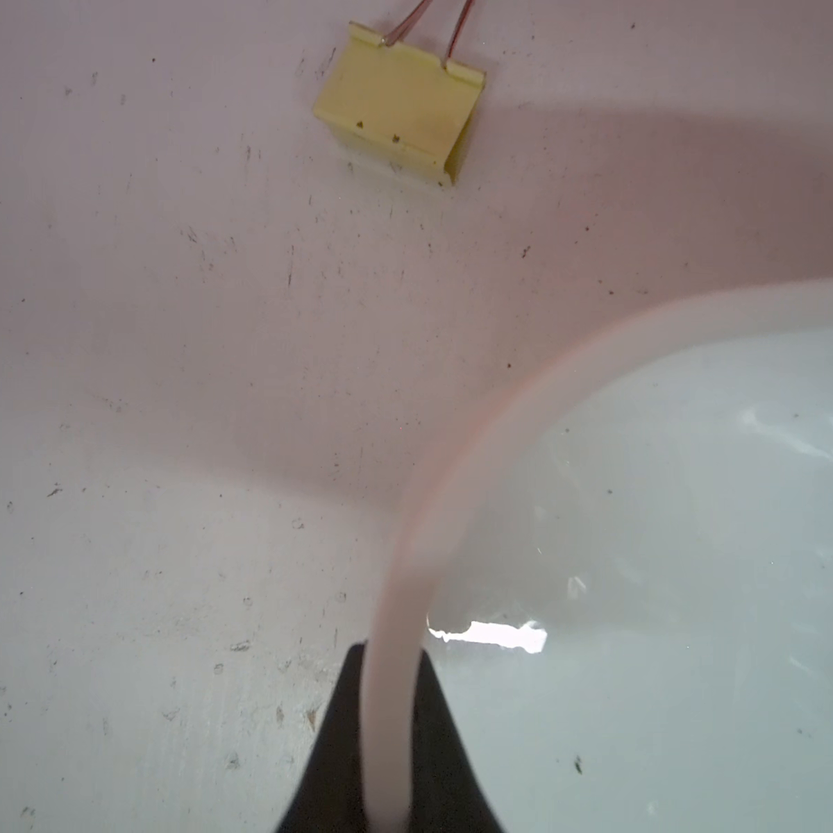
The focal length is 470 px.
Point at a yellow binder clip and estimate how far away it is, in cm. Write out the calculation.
Pixel: (396, 102)
Edge pixels: (347, 45), (476, 101)
Span in pixels = sqrt((476 - 347)^2 + (101 - 45)^2) = 141 px
Actual span ≈ 4.8 cm
Distance from the camera = focal length * actual span / span in pixels = 470 * 4.8 / 141 = 16.0 cm
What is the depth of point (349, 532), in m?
0.170
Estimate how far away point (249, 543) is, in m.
0.176
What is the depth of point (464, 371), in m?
0.167
